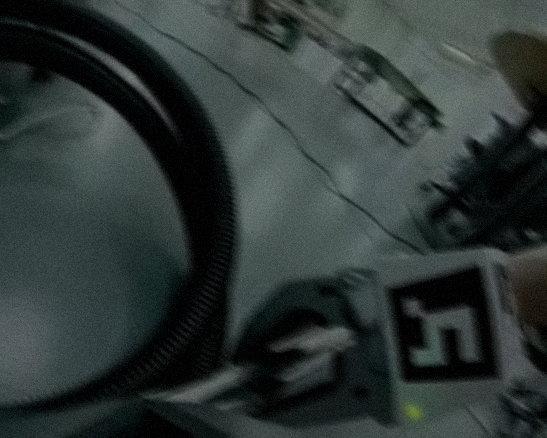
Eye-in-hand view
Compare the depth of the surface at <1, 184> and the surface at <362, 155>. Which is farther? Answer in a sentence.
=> The more distant is the surface at <362, 155>.
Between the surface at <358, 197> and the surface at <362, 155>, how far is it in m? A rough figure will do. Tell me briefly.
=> Just about 0.60 m.
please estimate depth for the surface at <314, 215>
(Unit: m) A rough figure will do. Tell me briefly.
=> Roughly 0.68 m from the viewpoint.
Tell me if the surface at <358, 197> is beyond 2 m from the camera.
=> no
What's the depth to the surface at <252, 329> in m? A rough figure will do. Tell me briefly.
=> 0.26 m or so.
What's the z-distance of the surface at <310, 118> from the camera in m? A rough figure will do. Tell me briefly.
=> Roughly 1.39 m.
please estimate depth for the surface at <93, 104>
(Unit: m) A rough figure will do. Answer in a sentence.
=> That's 0.46 m.
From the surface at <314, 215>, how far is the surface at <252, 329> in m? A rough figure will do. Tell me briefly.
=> Just about 0.45 m.
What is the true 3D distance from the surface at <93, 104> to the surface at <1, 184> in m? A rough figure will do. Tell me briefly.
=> Somewhere around 0.27 m.
